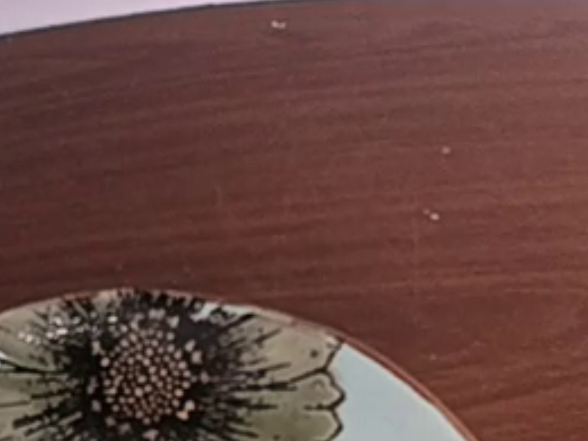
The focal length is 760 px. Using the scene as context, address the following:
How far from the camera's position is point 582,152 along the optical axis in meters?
0.291

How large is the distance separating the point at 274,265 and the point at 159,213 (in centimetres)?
4.9

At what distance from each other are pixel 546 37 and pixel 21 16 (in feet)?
0.951

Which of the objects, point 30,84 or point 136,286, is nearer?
point 136,286

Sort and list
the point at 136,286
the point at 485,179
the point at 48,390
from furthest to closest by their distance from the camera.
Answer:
1. the point at 485,179
2. the point at 136,286
3. the point at 48,390

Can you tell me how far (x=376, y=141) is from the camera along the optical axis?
0.964ft

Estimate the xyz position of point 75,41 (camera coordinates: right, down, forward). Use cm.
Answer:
(-10.8, -9.3, 37.0)

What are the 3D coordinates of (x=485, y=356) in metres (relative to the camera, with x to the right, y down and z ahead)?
(0.055, 0.038, 0.212)

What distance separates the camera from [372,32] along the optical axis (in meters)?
0.366

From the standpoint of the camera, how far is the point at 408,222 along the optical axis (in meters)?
0.257

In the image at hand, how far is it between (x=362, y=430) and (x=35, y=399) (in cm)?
8.5

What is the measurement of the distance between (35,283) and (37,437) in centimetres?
6.9

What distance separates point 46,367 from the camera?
0.191m

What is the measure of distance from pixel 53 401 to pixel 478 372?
0.384 feet

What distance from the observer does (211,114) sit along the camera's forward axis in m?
0.311

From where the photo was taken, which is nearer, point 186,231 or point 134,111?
point 186,231

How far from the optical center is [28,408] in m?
0.184

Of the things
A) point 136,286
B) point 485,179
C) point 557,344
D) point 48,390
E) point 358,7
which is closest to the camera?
point 48,390

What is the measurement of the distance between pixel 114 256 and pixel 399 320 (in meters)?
0.095

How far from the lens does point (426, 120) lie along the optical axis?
0.306 m

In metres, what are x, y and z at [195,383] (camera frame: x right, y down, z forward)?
(-0.025, 0.041, 0.190)

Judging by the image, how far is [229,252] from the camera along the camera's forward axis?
247 mm
